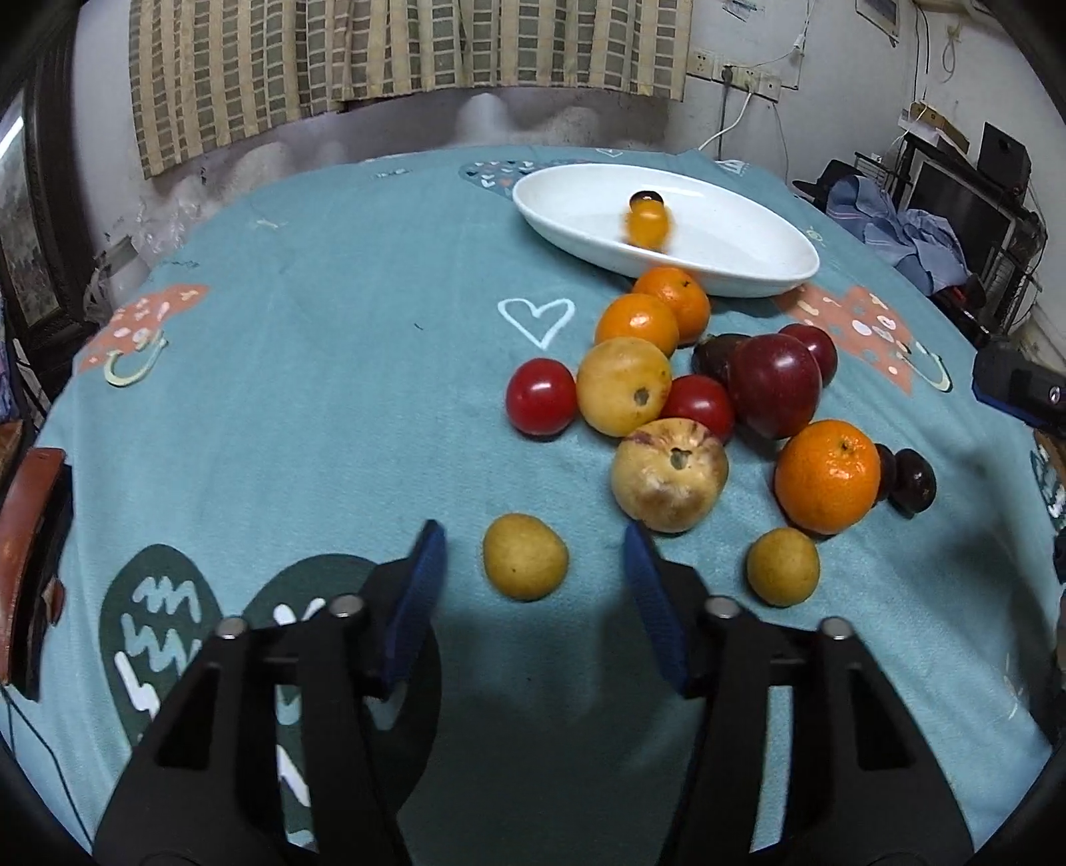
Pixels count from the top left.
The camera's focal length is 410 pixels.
- Planning a pinch grasp on the small yellow fruit at column 526, row 557: how wide is it?
- 2.8 centimetres
- Which has the larger depth value, the teal patterned cloth or the small yellow fruit at column 526, row 557?
- the teal patterned cloth
- Depth of the small orange-yellow fruit at column 646, row 225 from the viewer?
- 26.3 centimetres
